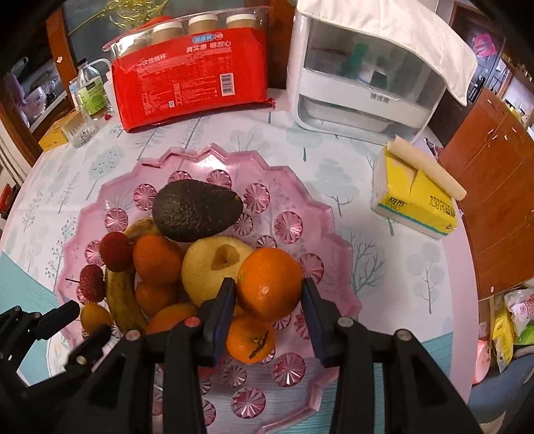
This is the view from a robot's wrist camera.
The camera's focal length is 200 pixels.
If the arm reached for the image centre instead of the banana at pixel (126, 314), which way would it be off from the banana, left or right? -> right
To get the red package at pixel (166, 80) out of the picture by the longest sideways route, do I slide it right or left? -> right
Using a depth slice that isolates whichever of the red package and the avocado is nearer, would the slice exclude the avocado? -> no
